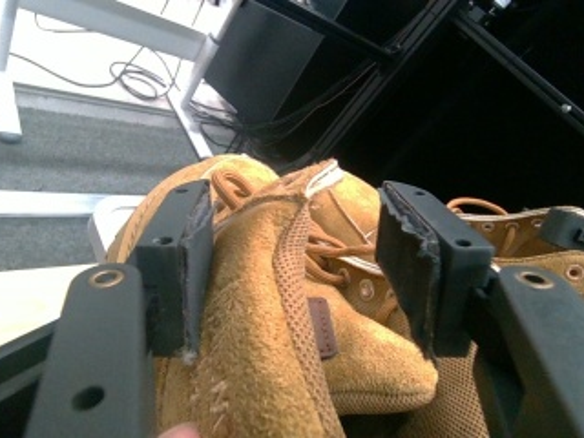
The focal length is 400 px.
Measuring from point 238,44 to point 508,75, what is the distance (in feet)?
3.774

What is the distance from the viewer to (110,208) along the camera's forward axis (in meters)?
0.248

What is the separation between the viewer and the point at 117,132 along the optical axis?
1.534 m

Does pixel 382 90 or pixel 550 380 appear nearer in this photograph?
pixel 550 380

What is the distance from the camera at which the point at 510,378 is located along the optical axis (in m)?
0.072

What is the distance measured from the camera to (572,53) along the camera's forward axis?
114.8 centimetres

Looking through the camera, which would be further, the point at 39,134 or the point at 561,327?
the point at 39,134

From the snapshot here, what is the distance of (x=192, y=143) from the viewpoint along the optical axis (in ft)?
5.774

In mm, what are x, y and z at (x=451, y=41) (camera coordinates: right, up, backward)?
(527, 590, -1334)

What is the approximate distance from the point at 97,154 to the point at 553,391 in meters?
1.553

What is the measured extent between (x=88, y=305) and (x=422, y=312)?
68 mm

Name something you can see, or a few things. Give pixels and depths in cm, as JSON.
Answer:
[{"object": "collar", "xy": [278, 309], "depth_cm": 8.5}]

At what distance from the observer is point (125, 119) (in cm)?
161.5

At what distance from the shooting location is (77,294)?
0.222 ft

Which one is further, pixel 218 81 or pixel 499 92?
pixel 218 81

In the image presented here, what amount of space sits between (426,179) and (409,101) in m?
0.291

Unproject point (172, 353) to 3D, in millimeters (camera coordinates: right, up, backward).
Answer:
(-26, -29, -84)

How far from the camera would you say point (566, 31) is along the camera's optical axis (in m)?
1.154
